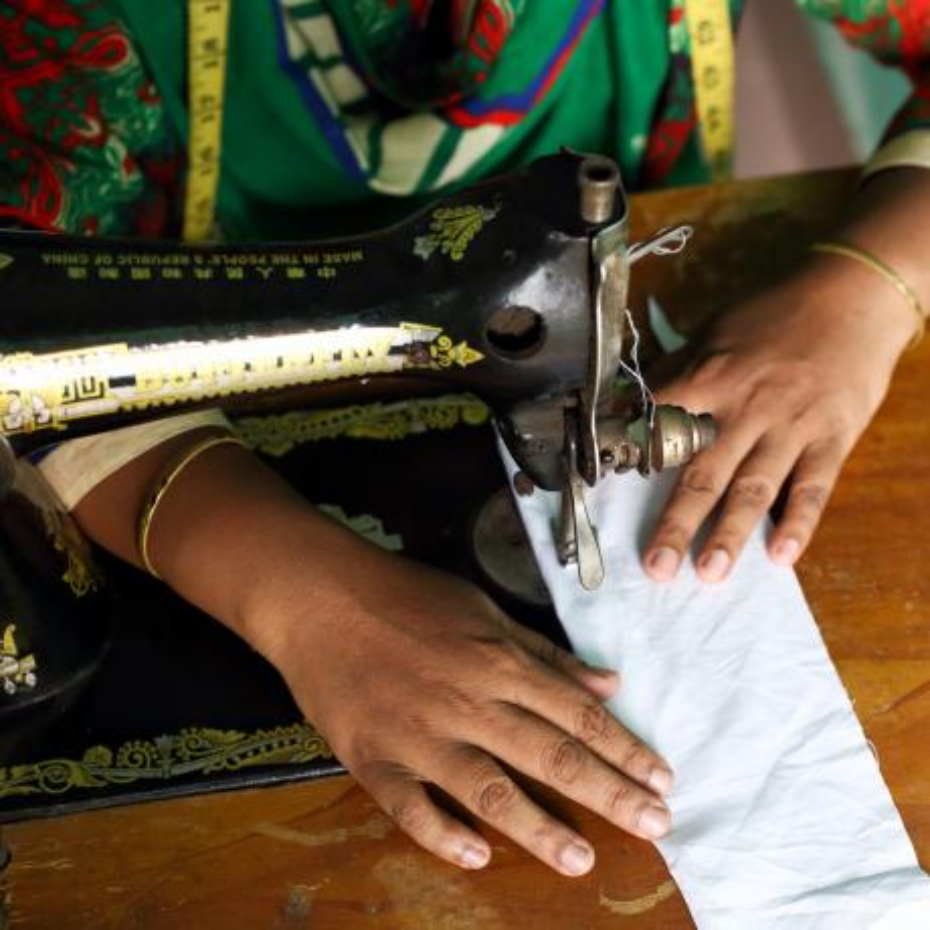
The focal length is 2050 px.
Depth ordering question: the gold bangle at (x=164, y=488) in front of point (x=180, y=112) relative to the camera?
[A] Yes
[B] No
[A]

The gold bangle at (x=164, y=488) to the metal screw on machine at (x=654, y=439), how far?
[A] 13 cm
[B] 38 cm
[C] 23 cm
[C]

Length of the straight line joining point (x=678, y=799) and point (x=203, y=637)?
[A] 36 cm
[B] 21 cm
[B]

How far into the scene is the metal screw on machine at (x=654, y=439), counting from the camera?
[A] 78 cm
[B] 165 cm
[A]

Estimate the camera's range to point (x=203, y=637).
[A] 185 cm
[B] 87 cm
[B]

Estimate how far from the lens point (x=678, y=799) is.
[A] 612 cm
[B] 312 cm
[C] 81 cm
[D] 159 cm
[C]

